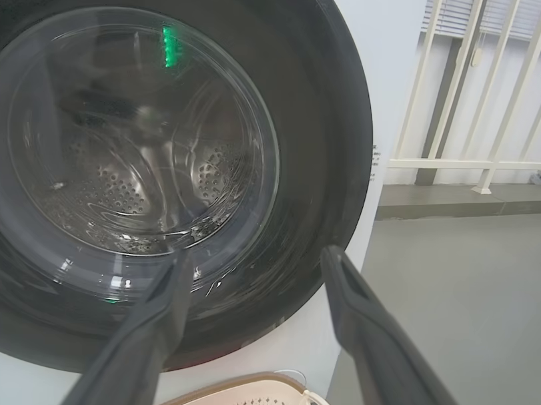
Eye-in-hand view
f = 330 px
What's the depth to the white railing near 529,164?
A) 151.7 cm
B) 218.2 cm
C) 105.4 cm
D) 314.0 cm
A)
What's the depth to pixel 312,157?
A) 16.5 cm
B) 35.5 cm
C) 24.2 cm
B)
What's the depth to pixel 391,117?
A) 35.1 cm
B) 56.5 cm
A)
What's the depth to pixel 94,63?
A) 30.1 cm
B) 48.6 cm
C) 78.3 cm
A)
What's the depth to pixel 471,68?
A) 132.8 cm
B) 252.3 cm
A)
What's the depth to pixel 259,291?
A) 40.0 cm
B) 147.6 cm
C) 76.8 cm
A)
